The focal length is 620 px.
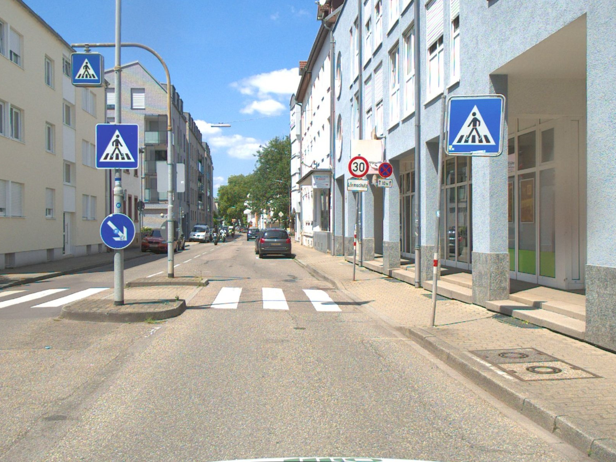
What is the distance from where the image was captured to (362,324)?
34.0ft

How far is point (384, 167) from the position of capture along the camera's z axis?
17260 mm

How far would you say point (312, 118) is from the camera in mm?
42940

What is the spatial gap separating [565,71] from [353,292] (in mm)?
6964

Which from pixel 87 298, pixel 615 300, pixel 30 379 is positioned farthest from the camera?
pixel 87 298

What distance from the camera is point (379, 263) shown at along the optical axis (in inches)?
829

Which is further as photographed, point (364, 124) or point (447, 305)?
point (364, 124)

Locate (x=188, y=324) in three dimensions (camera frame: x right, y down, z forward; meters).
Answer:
(-1.89, 1.41, 9.84)

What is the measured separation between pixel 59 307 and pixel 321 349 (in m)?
6.27

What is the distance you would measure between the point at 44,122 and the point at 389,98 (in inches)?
616

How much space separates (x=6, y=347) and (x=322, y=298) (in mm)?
7429

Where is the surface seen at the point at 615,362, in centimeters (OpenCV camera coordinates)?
(324, 132, 659)

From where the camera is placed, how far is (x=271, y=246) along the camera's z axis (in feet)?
103

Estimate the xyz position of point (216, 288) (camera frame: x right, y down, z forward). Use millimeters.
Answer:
(-2274, 1379, 15505)

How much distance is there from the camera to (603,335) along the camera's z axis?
7499mm

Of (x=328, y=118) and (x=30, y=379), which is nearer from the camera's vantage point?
(x=30, y=379)

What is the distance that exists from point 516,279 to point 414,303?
2466mm

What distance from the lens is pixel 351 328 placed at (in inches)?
386

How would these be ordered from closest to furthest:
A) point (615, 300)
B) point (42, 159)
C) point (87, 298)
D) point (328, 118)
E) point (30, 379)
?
point (30, 379)
point (615, 300)
point (87, 298)
point (42, 159)
point (328, 118)

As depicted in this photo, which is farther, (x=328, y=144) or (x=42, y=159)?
(x=328, y=144)

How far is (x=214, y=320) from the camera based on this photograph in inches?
408

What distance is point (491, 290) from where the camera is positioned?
36.1 feet

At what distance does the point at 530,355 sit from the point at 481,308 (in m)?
4.19
